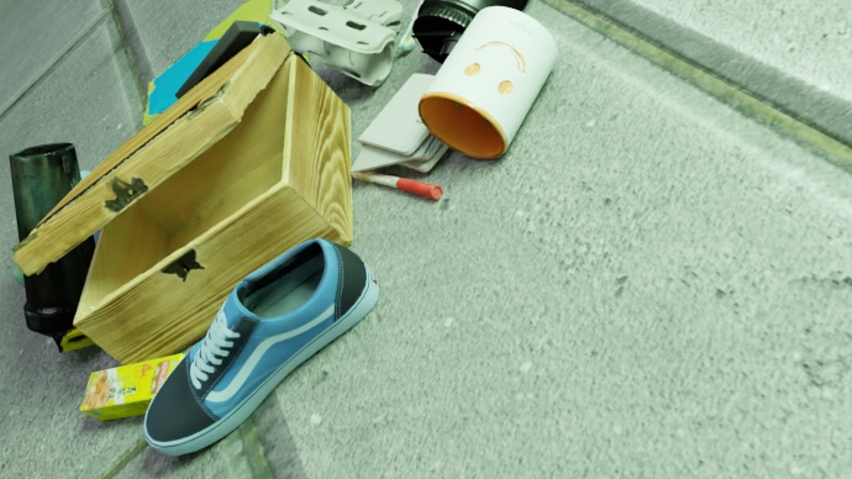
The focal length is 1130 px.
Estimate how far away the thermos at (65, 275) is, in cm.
123.3
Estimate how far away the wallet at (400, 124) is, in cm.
104.5
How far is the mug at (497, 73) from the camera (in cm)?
96.1
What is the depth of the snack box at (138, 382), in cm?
105.9
